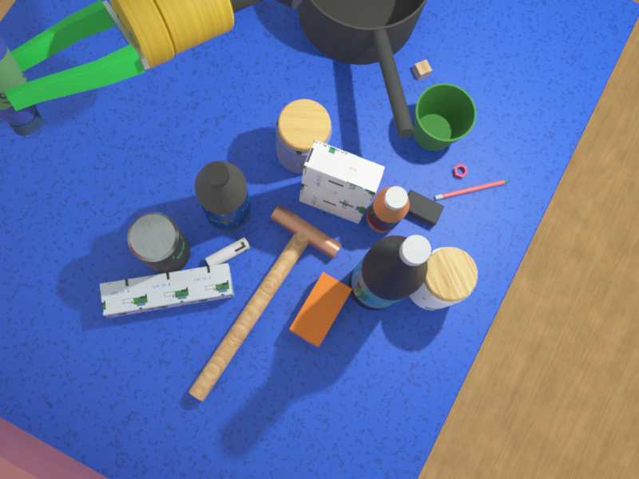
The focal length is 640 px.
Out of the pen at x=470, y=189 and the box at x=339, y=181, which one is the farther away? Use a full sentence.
Of the pen at x=470, y=189 and the box at x=339, y=181, the more remote from the camera is the pen.

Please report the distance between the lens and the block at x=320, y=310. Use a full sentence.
The block at x=320, y=310 has a depth from the camera of 90.7 cm.

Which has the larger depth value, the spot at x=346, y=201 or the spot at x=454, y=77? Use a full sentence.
Between the spot at x=346, y=201 and the spot at x=454, y=77, the object deeper in the scene is the spot at x=454, y=77.

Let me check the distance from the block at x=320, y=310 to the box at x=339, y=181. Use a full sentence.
Measured point to point, the block at x=320, y=310 and the box at x=339, y=181 are 19.8 cm apart.

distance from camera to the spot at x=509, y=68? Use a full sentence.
The camera is separated from the spot at x=509, y=68 by 104.2 cm.

